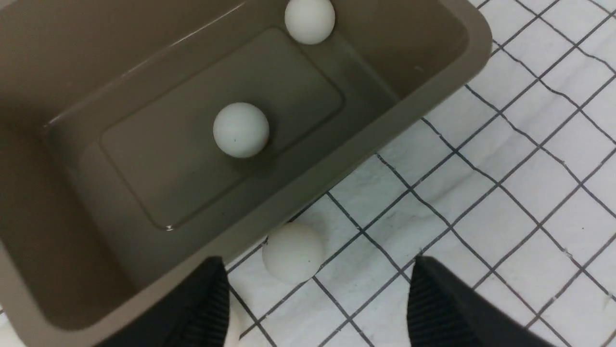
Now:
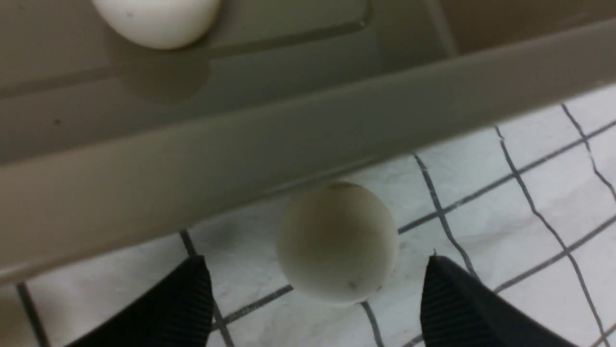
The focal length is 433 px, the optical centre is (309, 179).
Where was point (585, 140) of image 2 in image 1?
[500, 113]
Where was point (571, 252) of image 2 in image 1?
[501, 184]
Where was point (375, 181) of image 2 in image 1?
[367, 185]
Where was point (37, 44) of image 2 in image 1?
[200, 180]
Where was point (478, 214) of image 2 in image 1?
[434, 182]
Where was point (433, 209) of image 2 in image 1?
[406, 188]
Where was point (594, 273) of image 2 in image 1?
[524, 191]
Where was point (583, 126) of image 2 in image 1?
[497, 105]
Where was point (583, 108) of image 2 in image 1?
[495, 91]
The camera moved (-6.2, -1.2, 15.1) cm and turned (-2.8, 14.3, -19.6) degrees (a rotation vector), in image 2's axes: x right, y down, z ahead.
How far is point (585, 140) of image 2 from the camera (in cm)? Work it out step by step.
In image 1: (500, 113)
Lens distortion: small
With the camera's turn undone = (500, 113) rotated by (2.8, -14.3, 19.6) degrees = (397, 143)
Shift in x = 397 - 585 = -188 px
Pixels from centre = 397 - 309 = 88 px
Depth = (focal length * move right - pixels from centre * move ahead) / shift = (433 * (-6.2) - 88 * 15.1) / (-188) = (-2684.6 - 1328.8) / (-188) = -4013.4 / (-188) = 21.3 cm
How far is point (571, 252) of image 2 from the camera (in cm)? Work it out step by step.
In image 1: (501, 184)
Lens distortion: small
With the camera's turn undone = (501, 184) rotated by (2.8, -14.3, 19.6) degrees = (376, 205)
Shift in x = 376 - 571 = -195 px
Pixels from centre = 376 - 309 = 67 px
Depth = (focal length * move right - pixels from centre * move ahead) / shift = (433 * (-6.2) - 67 * 15.1) / (-195) = (-2684.6 - 1011.7) / (-195) = -3696.3 / (-195) = 19.0 cm
